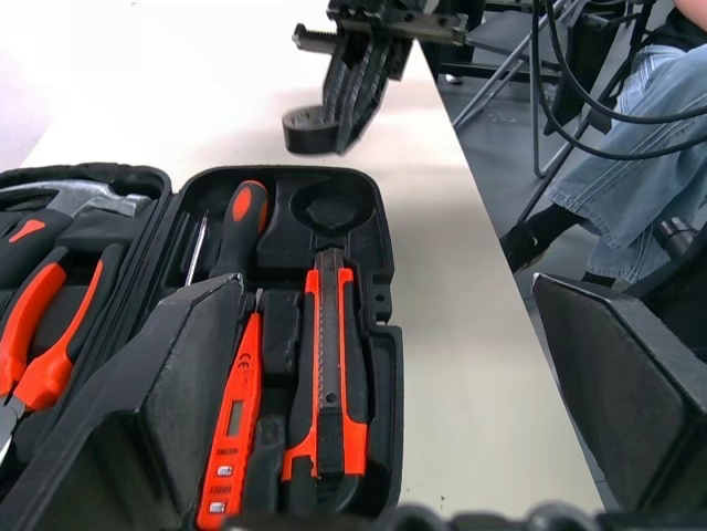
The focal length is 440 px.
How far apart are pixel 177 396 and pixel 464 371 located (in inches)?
7.94

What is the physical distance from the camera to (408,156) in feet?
1.216

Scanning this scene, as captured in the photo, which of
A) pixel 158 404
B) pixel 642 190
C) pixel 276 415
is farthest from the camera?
pixel 642 190

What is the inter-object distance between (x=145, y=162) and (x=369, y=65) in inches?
6.96

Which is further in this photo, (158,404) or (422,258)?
(422,258)

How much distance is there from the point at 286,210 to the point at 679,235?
0.562m

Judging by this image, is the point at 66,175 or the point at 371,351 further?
the point at 66,175

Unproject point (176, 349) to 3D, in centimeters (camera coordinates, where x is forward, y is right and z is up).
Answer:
(6.6, -2.7, -1.3)

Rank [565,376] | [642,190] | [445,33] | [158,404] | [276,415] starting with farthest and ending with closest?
[642,190] > [445,33] > [276,415] > [565,376] > [158,404]

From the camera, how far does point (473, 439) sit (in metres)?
0.218

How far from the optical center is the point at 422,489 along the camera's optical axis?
0.661 ft

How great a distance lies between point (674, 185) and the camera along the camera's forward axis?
792 mm

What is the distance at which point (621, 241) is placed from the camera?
0.897 m

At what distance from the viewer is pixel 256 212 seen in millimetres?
285

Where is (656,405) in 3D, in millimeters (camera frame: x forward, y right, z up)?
(64, 45, -20)

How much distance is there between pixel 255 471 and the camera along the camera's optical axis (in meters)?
0.186

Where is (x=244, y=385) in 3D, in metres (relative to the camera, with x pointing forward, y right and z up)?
(0.211, -0.052, -0.058)

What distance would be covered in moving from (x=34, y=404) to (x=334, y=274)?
0.160 m

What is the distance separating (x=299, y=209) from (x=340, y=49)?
0.107 m

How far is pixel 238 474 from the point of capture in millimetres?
184

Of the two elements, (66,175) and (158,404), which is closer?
(158,404)

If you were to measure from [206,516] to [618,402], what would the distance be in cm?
16.4

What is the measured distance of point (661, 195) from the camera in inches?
31.90
